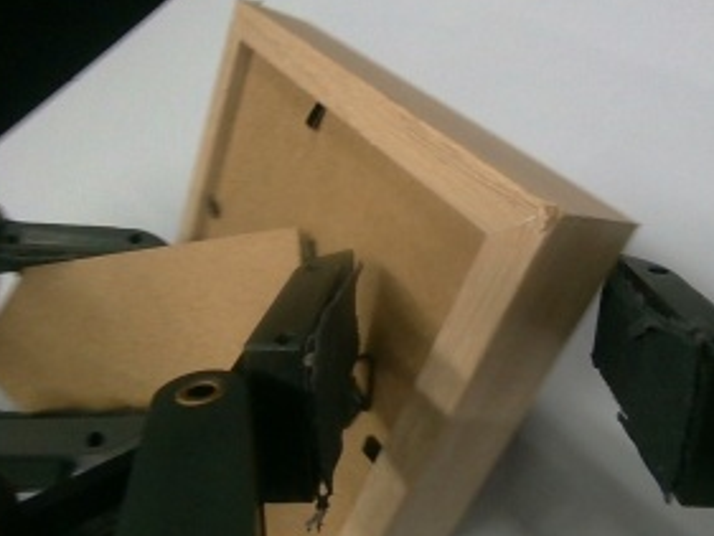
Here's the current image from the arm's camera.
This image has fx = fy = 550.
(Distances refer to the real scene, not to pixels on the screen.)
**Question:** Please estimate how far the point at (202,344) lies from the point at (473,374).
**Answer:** Around 71mm.

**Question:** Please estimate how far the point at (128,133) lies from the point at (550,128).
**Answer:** Around 268mm.

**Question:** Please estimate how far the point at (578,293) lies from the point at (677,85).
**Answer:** Around 148mm.

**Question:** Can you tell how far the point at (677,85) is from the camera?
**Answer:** Around 185mm.

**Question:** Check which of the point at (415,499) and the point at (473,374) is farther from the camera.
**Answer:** The point at (415,499).

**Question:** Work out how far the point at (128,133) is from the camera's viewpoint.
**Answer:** Around 361mm.

